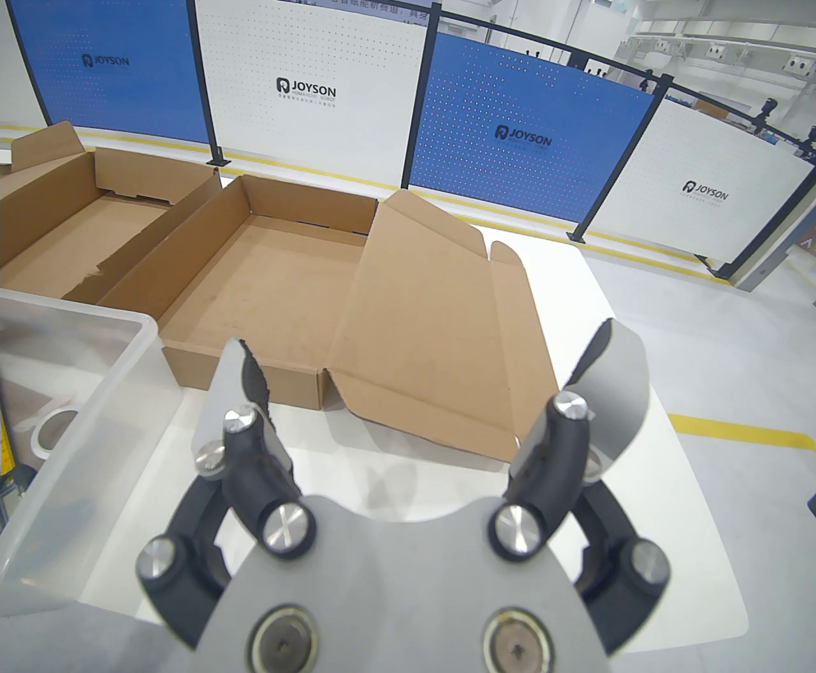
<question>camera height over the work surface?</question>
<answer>around 0.29 m</answer>
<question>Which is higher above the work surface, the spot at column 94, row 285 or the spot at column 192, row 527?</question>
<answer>the spot at column 192, row 527</answer>
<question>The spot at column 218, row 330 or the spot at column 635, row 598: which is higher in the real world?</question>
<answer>the spot at column 635, row 598</answer>
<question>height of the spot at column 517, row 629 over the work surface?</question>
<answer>around 0.22 m</answer>
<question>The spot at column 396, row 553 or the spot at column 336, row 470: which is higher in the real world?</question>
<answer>the spot at column 396, row 553</answer>
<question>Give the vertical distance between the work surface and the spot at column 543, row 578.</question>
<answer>around 0.22 m</answer>
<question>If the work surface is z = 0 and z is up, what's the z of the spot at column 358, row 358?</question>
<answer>around 0.06 m</answer>
